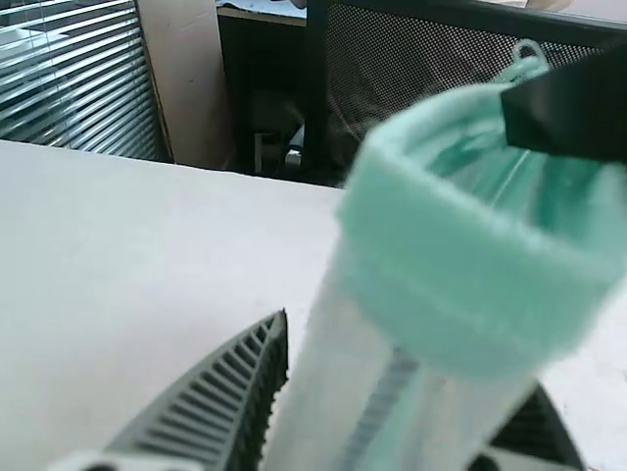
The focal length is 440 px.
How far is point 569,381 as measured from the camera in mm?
276
